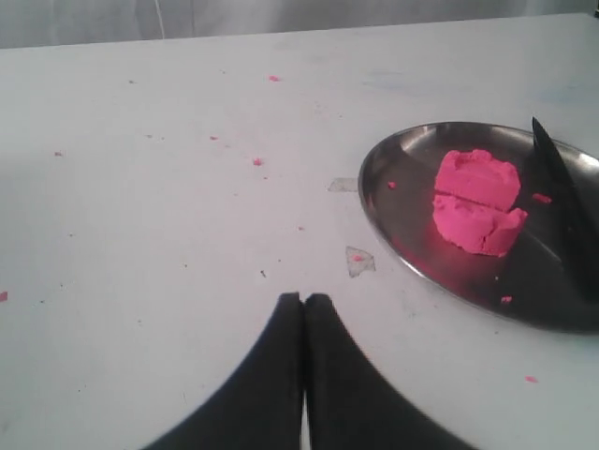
the surface at (182,363) → the surface at (374,79) length	44.6 centimeters
distance the surface at (68,130) to the surface at (321,202)	27.1 centimeters
camera depth of the surface at (321,202)	39.0 centimeters
depth of the surface at (182,363)	27.0 centimeters
distance between the surface at (385,117) and the surface at (402,400)	46.2 centimeters
farther target (the surface at (68,130), the surface at (374,79))	the surface at (374,79)
depth to the surface at (402,400)	7.2 centimeters
the surface at (375,217) observed depth	37.0 centimeters
